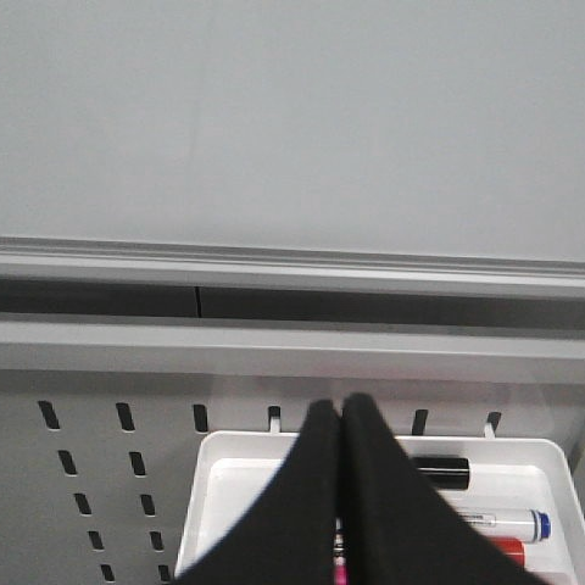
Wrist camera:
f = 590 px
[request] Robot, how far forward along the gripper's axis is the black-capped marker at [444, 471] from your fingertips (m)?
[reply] about 0.162 m
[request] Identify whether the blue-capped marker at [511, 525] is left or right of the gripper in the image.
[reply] right
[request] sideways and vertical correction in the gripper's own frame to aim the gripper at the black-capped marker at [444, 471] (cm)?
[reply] 5.4 cm to the right, 13.6 cm down
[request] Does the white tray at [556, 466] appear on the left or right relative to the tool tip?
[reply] right
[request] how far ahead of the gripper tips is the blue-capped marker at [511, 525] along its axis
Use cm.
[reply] about 13.5 cm
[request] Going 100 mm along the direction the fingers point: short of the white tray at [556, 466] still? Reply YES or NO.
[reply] YES
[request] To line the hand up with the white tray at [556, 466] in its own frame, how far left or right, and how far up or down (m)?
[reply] 0.114 m to the right, 0.133 m down
